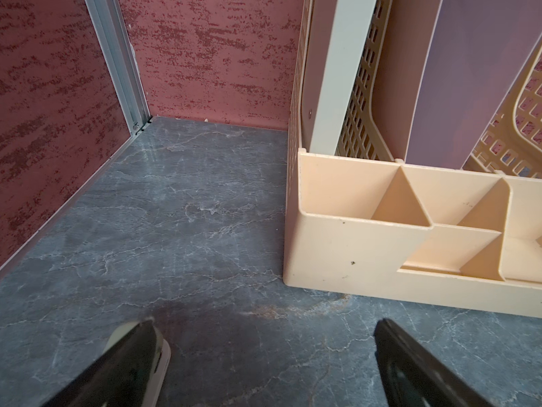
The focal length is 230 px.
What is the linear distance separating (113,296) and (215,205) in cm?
12.7

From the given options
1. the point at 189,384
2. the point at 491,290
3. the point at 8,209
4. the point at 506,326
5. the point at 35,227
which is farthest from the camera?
the point at 35,227

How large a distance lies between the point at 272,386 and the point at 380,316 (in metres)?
0.104

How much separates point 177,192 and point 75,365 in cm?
17.3

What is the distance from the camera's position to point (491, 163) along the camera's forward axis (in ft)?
0.931

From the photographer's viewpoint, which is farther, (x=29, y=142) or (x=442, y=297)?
(x=29, y=142)

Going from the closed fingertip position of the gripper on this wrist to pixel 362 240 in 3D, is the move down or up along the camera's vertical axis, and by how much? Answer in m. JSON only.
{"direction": "up", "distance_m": 0.027}

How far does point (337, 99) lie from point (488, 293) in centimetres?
18.5

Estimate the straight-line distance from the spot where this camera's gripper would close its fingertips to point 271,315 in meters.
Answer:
0.102

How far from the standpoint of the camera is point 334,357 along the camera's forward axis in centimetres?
17.4

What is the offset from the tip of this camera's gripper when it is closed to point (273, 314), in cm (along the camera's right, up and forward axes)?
(0.4, -3.7, 9.5)

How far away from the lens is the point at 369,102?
0.261 metres

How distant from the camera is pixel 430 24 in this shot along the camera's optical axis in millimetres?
140

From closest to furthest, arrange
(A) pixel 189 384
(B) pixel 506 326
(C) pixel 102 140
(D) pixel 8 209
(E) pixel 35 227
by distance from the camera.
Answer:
(A) pixel 189 384 → (B) pixel 506 326 → (D) pixel 8 209 → (E) pixel 35 227 → (C) pixel 102 140

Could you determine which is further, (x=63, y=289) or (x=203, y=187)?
(x=203, y=187)

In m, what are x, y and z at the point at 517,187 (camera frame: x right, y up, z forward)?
(0.196, 0.012, 0.188)

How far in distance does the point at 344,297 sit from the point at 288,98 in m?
0.327

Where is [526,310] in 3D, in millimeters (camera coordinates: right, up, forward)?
(214, -84, 198)

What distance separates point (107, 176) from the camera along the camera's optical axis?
0.290m

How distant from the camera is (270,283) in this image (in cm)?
20.9

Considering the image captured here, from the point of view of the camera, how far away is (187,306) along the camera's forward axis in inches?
7.44

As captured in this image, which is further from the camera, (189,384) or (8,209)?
(8,209)

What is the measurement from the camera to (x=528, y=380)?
0.176 m

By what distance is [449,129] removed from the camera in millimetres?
207

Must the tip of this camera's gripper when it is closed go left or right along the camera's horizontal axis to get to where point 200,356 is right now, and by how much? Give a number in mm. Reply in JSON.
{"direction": "left", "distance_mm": 49}

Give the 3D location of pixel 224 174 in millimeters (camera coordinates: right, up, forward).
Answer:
(-65, 37, 312)

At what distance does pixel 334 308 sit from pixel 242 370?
87 millimetres
